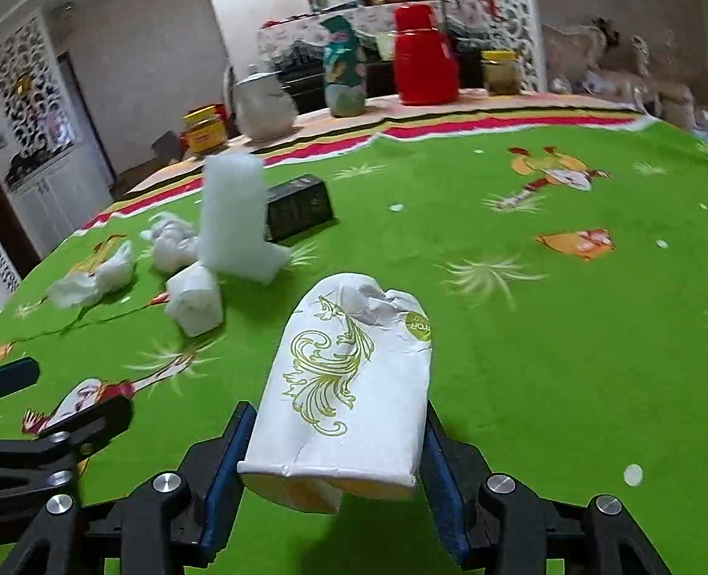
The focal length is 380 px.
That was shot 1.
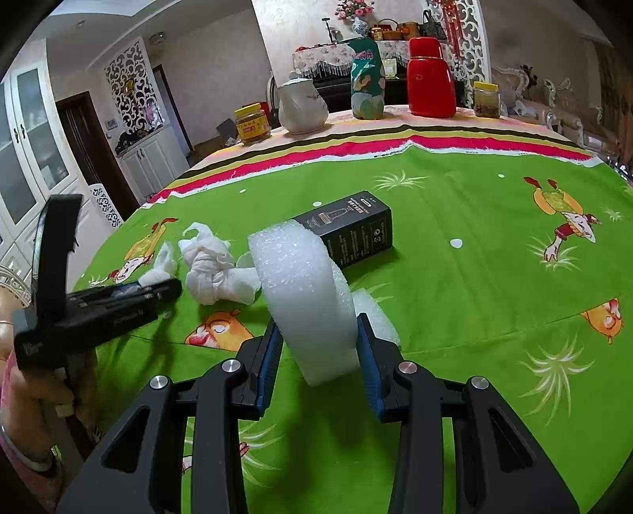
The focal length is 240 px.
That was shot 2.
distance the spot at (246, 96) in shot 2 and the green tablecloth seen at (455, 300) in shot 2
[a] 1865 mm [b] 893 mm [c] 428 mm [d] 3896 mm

d

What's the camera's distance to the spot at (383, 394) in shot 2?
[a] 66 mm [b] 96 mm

a

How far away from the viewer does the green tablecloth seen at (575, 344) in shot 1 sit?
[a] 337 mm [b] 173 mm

b

